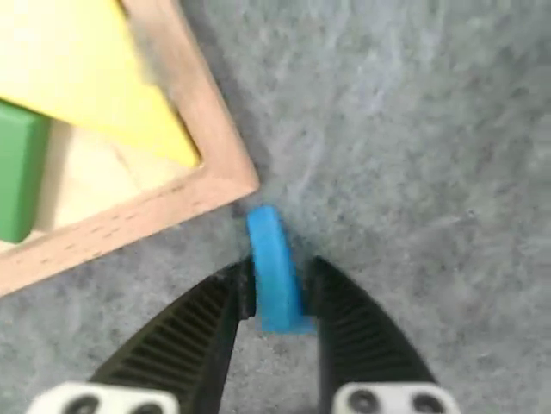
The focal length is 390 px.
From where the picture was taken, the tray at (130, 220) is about 4.5 inches away.
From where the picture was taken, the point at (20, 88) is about 3.7 inches away.
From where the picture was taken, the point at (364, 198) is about 4.6 inches away.
